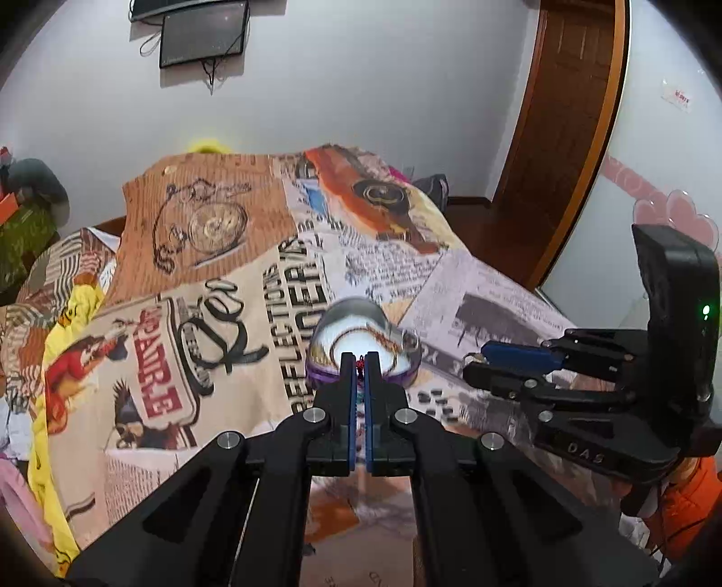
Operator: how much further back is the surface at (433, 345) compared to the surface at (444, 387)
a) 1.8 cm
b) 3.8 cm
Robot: b
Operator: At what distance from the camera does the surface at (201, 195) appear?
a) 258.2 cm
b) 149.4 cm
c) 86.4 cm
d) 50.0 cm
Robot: d
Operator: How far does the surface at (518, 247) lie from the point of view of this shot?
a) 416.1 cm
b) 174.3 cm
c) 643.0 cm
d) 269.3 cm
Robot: b
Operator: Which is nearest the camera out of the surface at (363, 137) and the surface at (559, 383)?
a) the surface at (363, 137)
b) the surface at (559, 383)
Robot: b
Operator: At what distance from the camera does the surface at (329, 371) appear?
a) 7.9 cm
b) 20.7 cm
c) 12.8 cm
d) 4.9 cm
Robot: b
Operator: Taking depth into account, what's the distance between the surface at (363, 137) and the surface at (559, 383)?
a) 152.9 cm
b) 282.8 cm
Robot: a
